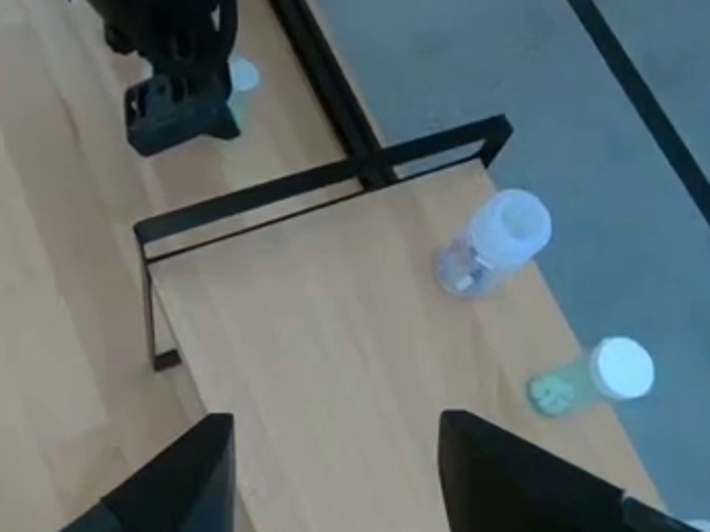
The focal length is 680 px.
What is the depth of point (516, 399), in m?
0.34
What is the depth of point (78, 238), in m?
0.48
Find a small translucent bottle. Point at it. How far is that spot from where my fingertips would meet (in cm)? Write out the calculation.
Where the fingertips would meet: at (334, 450), depth: about 10.9 cm
Small translucent bottle: at (506, 234), depth: about 29.9 cm
Ahead = object depth - fingertip depth = 29.9 - 10.9 = 19.0 cm
Right of the fingertips: about 9.5 cm
Down from the fingertips: about -6.3 cm
Total distance = sqrt(ahead^2 + right^2 + down^2) = sqrt(19.0^2 + 9.5^2 + (-6.3)^2) = 22.2 cm
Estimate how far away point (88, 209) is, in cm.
48.9
